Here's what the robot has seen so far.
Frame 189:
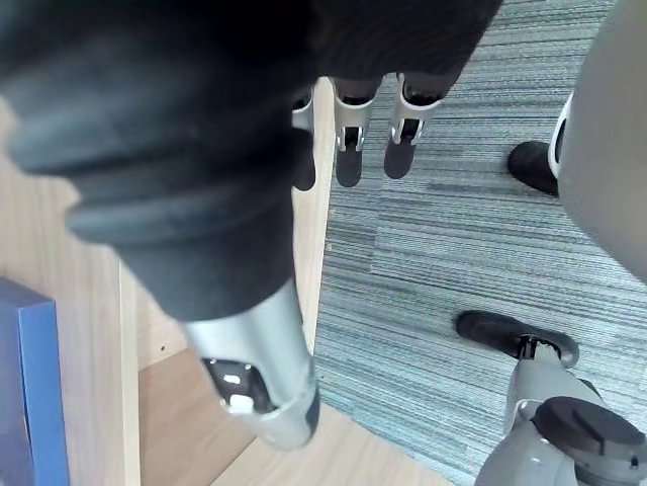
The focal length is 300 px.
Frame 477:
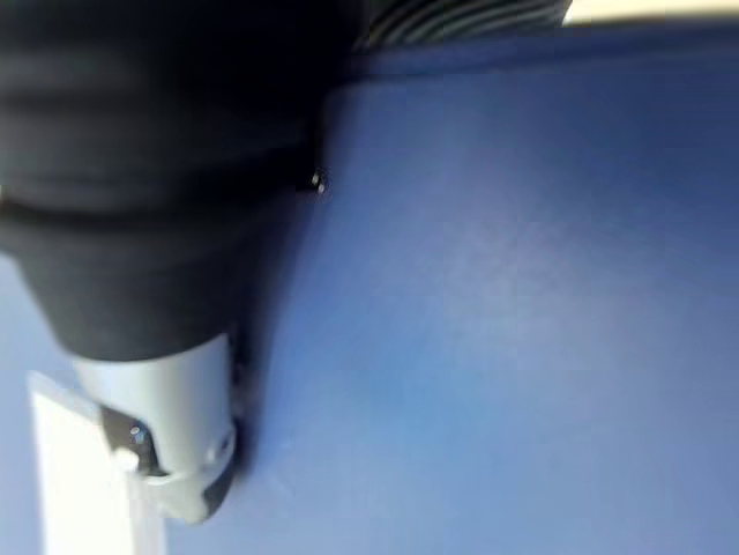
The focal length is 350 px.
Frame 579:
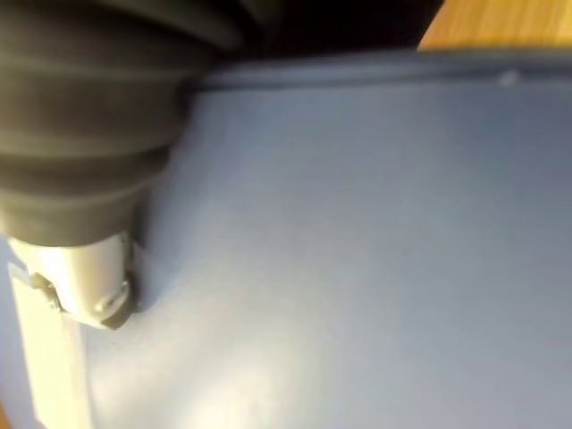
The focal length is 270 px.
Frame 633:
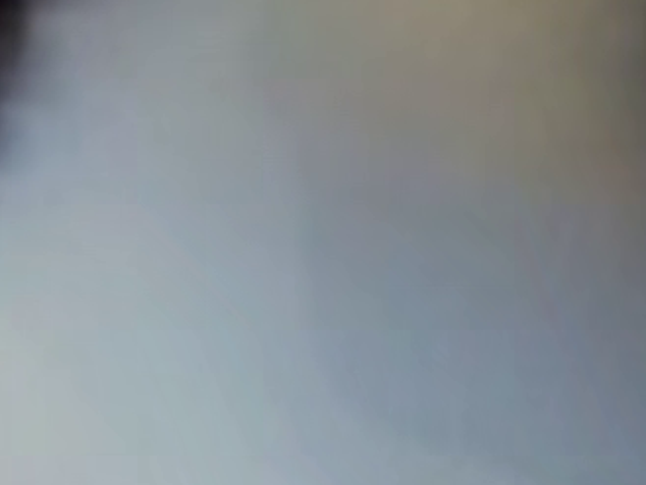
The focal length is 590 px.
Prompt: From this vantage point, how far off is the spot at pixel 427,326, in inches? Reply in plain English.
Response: Relative to the camera, the spot at pixel 427,326 sits at a depth of 5.0in.

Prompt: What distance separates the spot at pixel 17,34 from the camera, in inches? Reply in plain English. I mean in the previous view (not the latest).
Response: The distance between the lens and the spot at pixel 17,34 is 3.2in.

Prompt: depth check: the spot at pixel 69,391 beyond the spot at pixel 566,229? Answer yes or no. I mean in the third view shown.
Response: Yes

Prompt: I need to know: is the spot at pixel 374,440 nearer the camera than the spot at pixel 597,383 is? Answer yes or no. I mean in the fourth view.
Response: No

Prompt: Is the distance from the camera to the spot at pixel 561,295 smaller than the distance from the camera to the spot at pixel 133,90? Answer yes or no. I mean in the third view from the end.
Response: No

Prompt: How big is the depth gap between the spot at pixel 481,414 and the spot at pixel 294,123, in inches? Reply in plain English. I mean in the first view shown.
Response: The depth gap between the spot at pixel 294,123 and the farther spot at pixel 481,414 is 19.1in.

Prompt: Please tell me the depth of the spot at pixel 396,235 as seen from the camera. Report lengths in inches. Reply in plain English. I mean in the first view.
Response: Relative to the camera, the spot at pixel 396,235 sits at a depth of 25.0in.

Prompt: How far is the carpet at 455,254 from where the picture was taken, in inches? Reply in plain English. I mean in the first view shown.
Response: In camera coordinates, the carpet at 455,254 has a depth of 23.1in.

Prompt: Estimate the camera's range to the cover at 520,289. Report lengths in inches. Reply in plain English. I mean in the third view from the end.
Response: The cover at 520,289 sits 3.8in from the camera.

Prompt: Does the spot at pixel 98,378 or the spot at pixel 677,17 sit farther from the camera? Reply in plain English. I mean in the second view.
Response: Of the spot at pixel 98,378 and the spot at pixel 677,17, the more distant from the viewpoint is the spot at pixel 98,378.

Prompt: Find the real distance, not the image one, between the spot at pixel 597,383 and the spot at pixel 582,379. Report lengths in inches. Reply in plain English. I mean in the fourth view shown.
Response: distance from the spot at pixel 597,383 to the spot at pixel 582,379 is roughly 0.1in

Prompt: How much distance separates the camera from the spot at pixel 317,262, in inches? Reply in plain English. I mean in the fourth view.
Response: In camera coordinates, the spot at pixel 317,262 has a depth of 5.3in.

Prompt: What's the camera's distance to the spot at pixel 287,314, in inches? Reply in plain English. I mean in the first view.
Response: The spot at pixel 287,314 sits 2.5in from the camera.

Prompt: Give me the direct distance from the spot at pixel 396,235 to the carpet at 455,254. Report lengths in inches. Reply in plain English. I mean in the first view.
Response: Measured point to point, the spot at pixel 396,235 and the carpet at 455,254 are 4.6in apart.

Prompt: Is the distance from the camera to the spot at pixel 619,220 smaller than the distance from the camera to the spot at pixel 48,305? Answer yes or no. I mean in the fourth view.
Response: Yes

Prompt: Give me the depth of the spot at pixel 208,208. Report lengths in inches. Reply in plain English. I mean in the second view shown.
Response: The spot at pixel 208,208 appears at a camera distance of 2.7in.

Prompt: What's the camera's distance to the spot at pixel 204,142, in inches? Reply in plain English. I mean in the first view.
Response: The camera sees the spot at pixel 204,142 at a depth of 1.7in.

